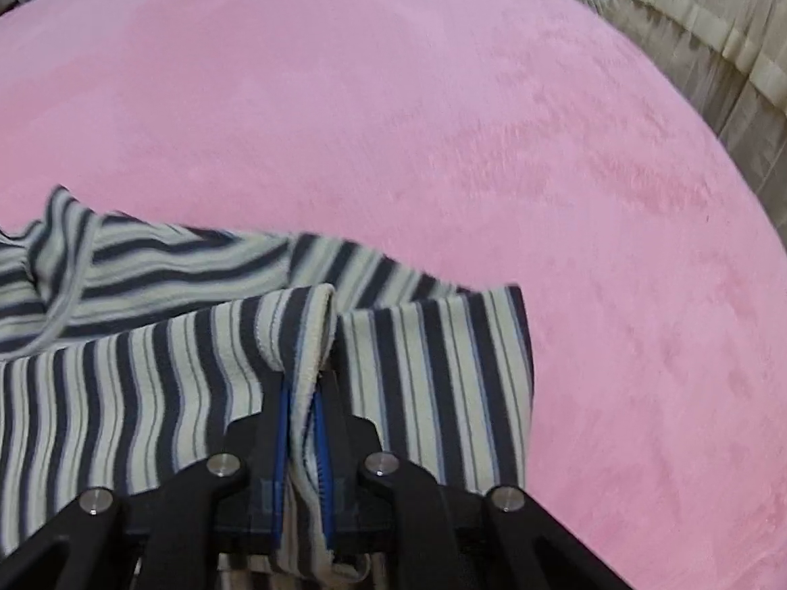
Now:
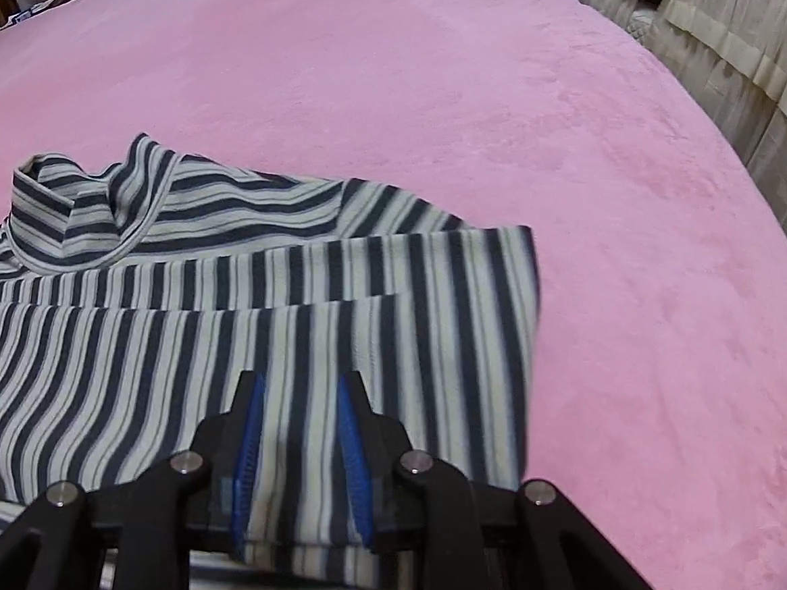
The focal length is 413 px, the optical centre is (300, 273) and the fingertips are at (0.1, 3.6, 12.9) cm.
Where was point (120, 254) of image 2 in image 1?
[48, 340]
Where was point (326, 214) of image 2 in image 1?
[274, 281]
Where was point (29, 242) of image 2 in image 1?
out of view
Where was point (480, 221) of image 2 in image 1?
[458, 275]
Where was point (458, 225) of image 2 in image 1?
[432, 288]
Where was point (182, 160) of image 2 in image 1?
[102, 223]
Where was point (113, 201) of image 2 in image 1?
[35, 274]
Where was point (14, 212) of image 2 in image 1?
out of view
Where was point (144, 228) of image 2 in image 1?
[70, 308]
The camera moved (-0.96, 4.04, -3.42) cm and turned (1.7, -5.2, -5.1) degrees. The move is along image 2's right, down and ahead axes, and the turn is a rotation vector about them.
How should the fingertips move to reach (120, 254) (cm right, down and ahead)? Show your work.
Same point in image 1: (48, 340)
Lens distortion: too large to triangulate
Depth by eye ≈ 22.8 cm
Right of the camera ≈ -10.6 cm
Down from the camera ≈ -1.1 cm
Offset = (right, down, depth) - fingertips = (-10.6, -1.1, 22.8) - (0.1, 3.6, 12.9) = (-10.7, -4.7, 9.9) cm
Between the fingers? no
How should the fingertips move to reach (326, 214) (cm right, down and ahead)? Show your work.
Same point in image 1: (274, 281)
Lens distortion: small
Without the rotation = (274, 281) rotated by (-1.7, 5.2, 5.1) degrees = (310, 293)
Disparity in y = 293 - 214 = 79 px
Pixels from centre = 293 - 273 = 20 px
Depth = (focal length * move down - pixels from centre * move ahead) / disparity = (413 * 4.04 - 20 * (-3.42)) / 79 = (1668.52 - (-68.4)) / 79 = 1736.92 / 79 = 22.0 cm
Right of the camera = (x - centre x) * depth / focal length = (326 - 300) * 22.0 / 413 = 1.4 cm
Down from the camera = (y - centre y) * depth / focal length = (214 - 273) * 22.0 / 413 = -3.1 cm
Offset = (right, down, depth) - fingertips = (1.4, -3.1, 22.0) - (0.1, 3.6, 12.9) = (1.3, -6.7, 9.1) cm
Between the fingers? no
